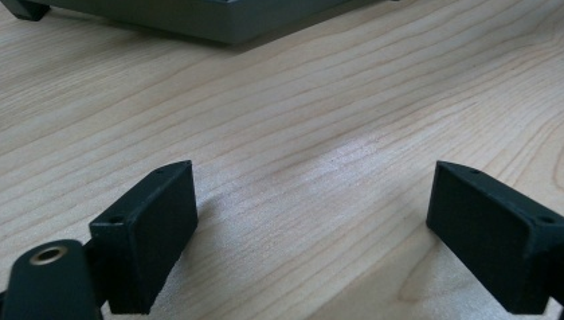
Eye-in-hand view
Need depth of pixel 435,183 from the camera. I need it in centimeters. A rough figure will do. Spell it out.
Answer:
Eleven centimetres
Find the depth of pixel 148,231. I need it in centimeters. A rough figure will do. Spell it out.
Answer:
Seven centimetres
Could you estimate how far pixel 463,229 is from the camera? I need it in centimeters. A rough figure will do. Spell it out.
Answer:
Nine centimetres
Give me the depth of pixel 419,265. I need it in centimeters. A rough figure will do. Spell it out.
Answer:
Twelve centimetres
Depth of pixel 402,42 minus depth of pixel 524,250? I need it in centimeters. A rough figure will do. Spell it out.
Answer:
Fourteen centimetres
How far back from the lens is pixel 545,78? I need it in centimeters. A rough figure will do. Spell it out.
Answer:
Nineteen centimetres
